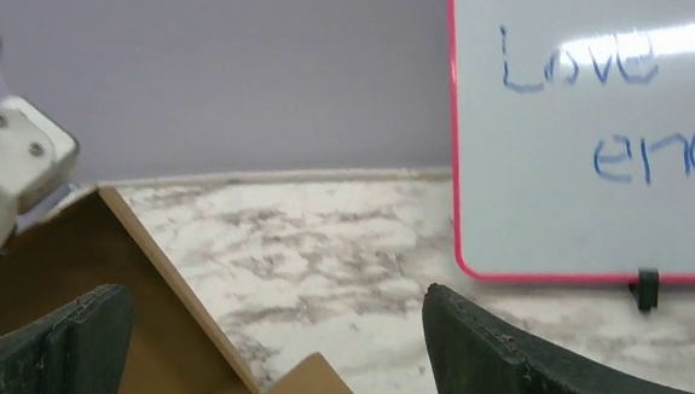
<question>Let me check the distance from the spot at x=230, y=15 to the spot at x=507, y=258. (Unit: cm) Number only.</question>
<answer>43.5</answer>
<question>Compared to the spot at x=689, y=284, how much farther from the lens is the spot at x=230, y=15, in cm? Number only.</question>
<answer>18.7</answer>
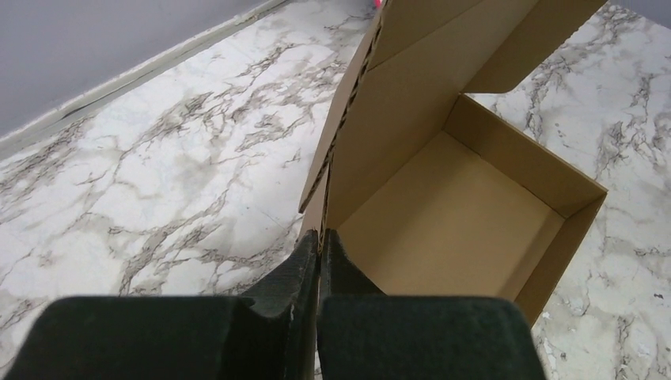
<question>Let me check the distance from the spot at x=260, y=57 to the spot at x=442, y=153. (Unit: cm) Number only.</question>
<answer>28.1</answer>
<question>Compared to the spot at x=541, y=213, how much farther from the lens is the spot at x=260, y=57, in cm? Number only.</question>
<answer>8.9</answer>
